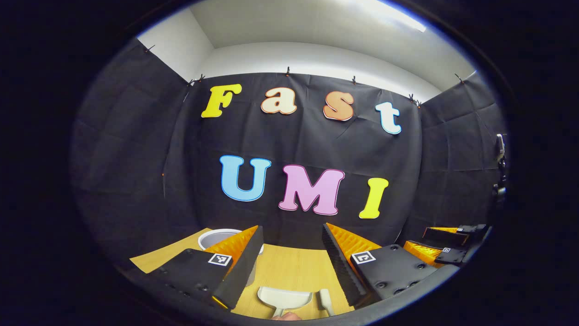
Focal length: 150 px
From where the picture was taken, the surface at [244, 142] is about 0.76 m away.
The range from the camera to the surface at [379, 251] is 0.06 m.
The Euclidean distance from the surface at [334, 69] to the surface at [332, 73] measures 0.05 m.
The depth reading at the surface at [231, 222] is 0.78 m.
